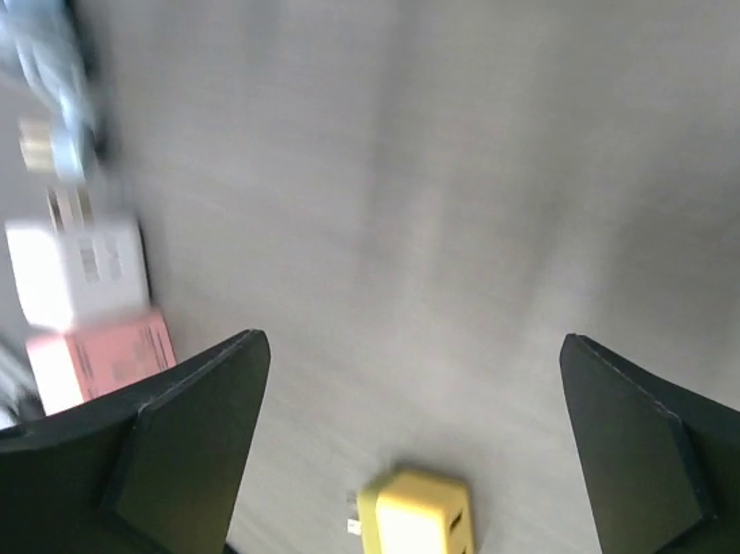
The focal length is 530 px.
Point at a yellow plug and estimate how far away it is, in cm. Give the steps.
Location: (414, 524)
Edge pixels: (357, 511), (473, 545)
Apparent size = √((473 − 357)² + (545 − 511)²) = 121 px
Physical size ≈ 5.3 cm
Depth = focal length × physical size / apparent size = 530 × 5.3 / 121 = 23.2 cm
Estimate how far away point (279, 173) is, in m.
0.258
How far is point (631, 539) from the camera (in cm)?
10.0
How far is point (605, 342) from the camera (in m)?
0.186
